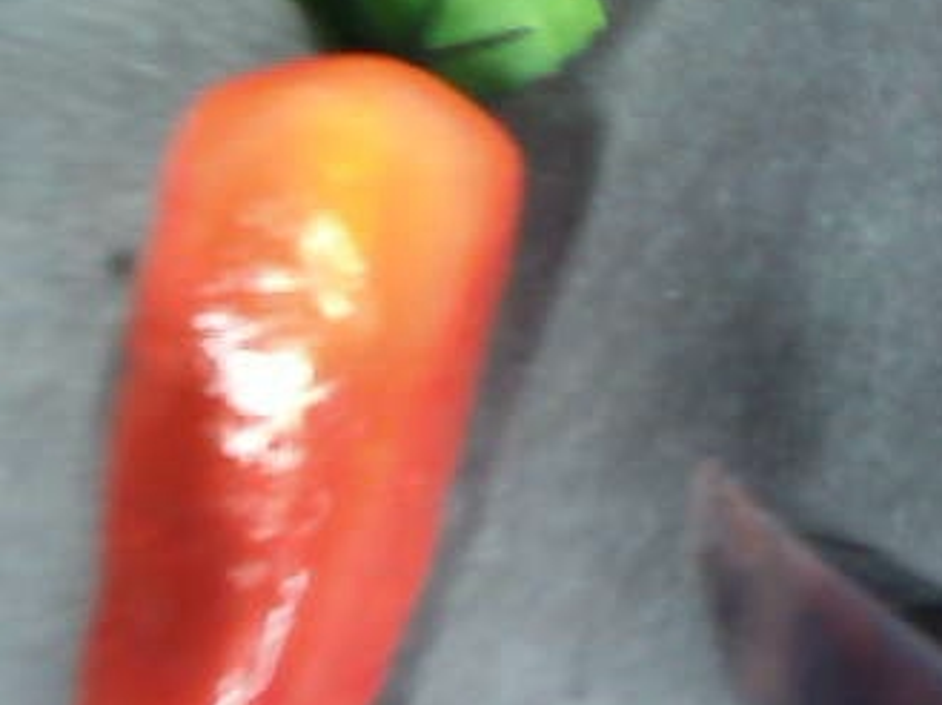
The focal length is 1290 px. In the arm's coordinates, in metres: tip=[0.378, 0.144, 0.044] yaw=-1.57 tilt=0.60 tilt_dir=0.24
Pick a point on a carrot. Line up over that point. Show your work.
Carrot: pixel (287, 431)
Going straight down, the gripper lands at: (293, 501)
Offset right in the image ≈ 0.001 m
Offset up in the image ≈ 0.006 m
Image right, in the arm's axes = (cos(yaw), sin(yaw)) = (cos(-1.57), sin(-1.57)) = (0.001, -1.000)
Image up, in the arm's axes = (-sin(yaw), cos(yaw)) = (1.000, 0.001)
Move = offset right × image right + offset up × image up = 0.001 × (0.001, -1.000) + 0.006 × (1.000, 0.001) = (0.006, -0.001) m
New position = tip + move = (0.378, 0.144) + (0.006, -0.001) = (0.384, 0.143) m
Length of the move = √(0.006² + (-0.001)²) = 0.006 m
Lined up to begin with (within 0.02 m)? 0.006 < 0.02, so yes
